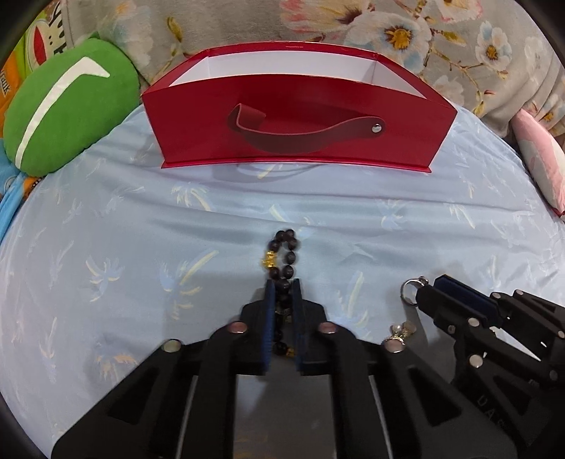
quick q: the open red box at (297, 134) farther from cam than the spot at pixel (256, 189)? -> No.
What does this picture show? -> A black gripper reaches over a pale blue patterned sheet towards a string of dark beads, with a red box, a green cushion and a floral fabric behind.
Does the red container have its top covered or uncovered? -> Its top is uncovered, showing the white inside.
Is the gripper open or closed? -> It looks closed.
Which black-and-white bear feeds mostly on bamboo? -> The giant panda feeds mostly on bamboo.
